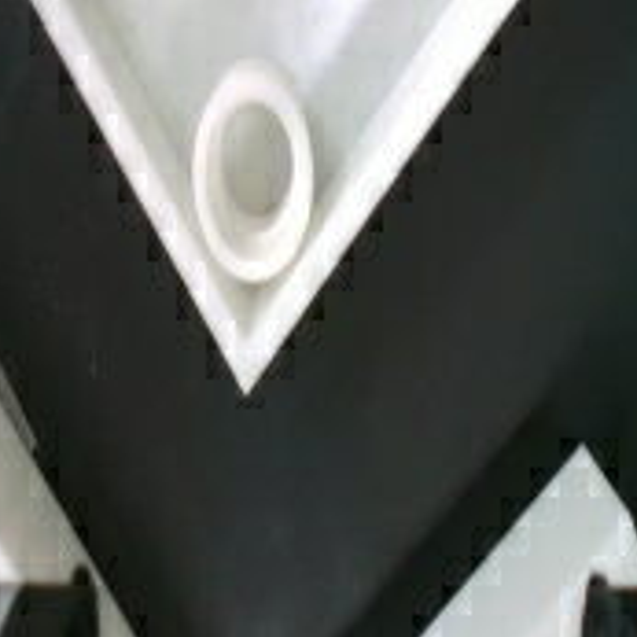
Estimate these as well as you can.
### From this vantage point, how far off is the point at (38,196)? (Unit: cm) Number only.
18.0

### What's the depth to the point at (285,42)? (Unit: cm) Number only.
17.7

### Do you have the tray in sight? Return a boolean.
True

### Any round socket in view? Return a boolean.
True

